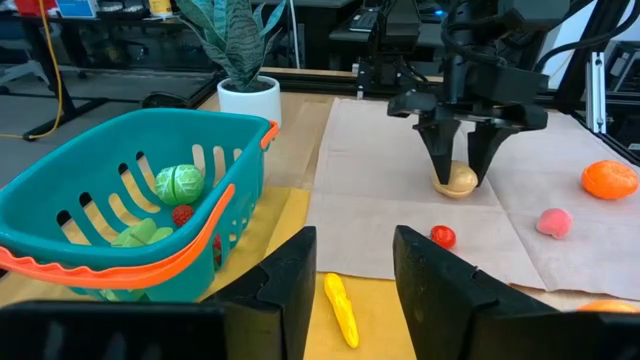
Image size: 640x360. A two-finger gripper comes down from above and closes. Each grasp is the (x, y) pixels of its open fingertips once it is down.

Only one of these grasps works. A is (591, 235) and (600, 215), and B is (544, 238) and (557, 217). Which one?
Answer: B

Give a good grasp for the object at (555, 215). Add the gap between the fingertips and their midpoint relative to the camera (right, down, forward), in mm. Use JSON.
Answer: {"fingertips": [[544, 208], [559, 249]], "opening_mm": 70, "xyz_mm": [245, 48, 344]}

